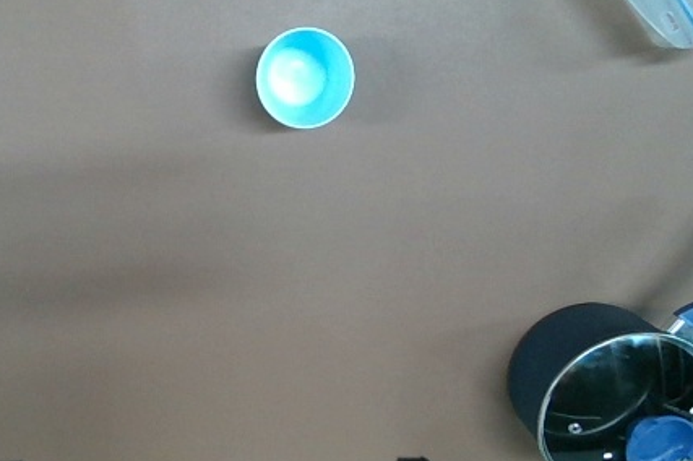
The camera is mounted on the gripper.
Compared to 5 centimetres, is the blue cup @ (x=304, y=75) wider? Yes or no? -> yes
